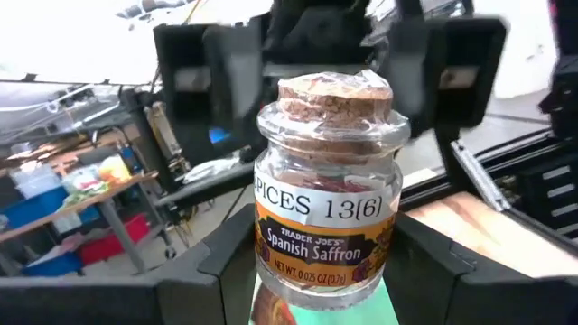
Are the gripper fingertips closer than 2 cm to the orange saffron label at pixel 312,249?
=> nope
